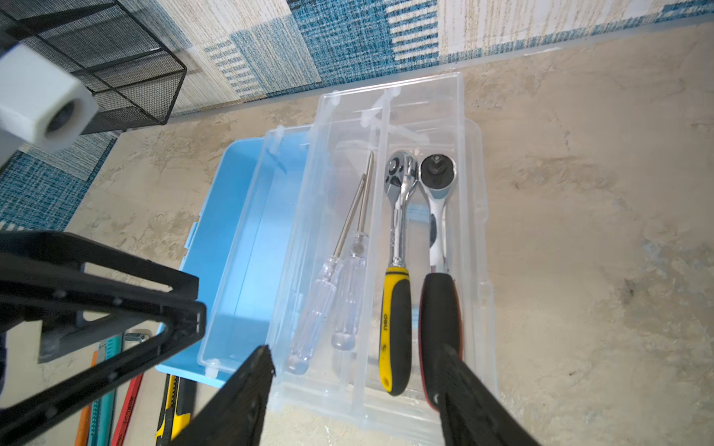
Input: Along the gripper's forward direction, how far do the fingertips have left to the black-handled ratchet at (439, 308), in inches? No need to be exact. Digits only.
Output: 2
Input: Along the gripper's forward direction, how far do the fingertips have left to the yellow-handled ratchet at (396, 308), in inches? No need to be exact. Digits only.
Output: 2
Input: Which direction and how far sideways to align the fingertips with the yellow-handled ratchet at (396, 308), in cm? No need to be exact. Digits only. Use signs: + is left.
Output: -3
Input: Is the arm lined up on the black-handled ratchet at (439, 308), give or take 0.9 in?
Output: No.
